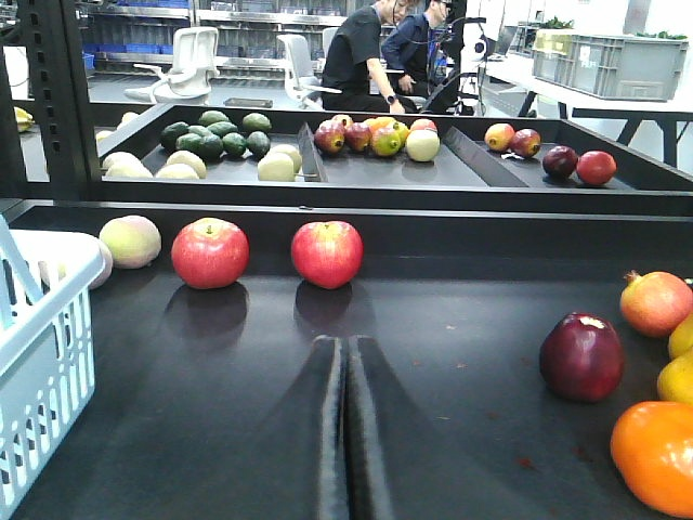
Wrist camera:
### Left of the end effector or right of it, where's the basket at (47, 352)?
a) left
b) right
a) left

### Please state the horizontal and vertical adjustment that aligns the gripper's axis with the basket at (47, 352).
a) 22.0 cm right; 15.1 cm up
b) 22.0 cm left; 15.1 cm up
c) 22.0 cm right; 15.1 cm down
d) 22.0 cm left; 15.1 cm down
d) 22.0 cm left; 15.1 cm down

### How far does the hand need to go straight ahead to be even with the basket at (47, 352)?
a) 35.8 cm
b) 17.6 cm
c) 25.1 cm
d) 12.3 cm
c) 25.1 cm

